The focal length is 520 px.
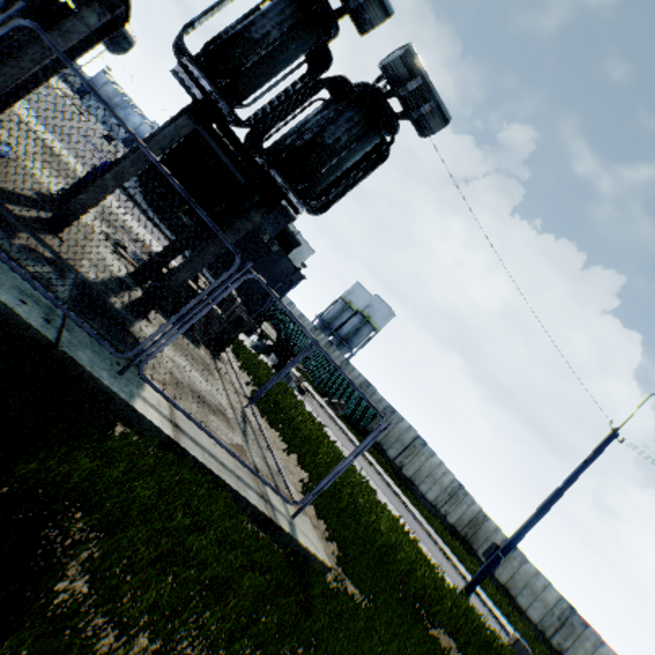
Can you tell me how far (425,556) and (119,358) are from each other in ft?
45.7

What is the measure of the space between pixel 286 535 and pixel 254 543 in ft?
5.21

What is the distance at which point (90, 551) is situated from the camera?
4325 millimetres

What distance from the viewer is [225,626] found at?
4.68 metres

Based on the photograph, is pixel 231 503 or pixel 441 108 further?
pixel 441 108

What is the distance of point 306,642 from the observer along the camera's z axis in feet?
19.7

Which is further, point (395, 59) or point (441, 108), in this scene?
point (441, 108)

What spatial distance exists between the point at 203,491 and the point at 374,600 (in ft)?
13.8

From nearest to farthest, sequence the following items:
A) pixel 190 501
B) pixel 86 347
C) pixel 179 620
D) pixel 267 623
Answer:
pixel 179 620 → pixel 267 623 → pixel 190 501 → pixel 86 347

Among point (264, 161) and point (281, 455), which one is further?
point (281, 455)

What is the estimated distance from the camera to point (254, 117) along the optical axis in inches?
443

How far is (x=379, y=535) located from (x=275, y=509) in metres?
4.36

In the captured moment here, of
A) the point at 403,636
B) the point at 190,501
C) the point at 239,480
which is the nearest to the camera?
the point at 190,501

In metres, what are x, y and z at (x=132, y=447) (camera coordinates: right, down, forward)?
(-2.03, 1.22, 5.82)

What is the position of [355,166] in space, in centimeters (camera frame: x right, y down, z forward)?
(72, -408, 1264)

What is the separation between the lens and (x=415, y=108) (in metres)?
10.2

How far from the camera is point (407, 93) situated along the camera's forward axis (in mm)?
10038

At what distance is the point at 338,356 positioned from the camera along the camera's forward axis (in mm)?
53945

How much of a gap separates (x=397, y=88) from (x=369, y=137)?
3.86ft

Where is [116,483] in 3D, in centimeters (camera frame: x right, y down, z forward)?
(-178, 129, 475)

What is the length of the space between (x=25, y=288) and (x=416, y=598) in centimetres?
910

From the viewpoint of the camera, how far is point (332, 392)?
42.1 meters

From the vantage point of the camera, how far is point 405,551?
42.7 feet
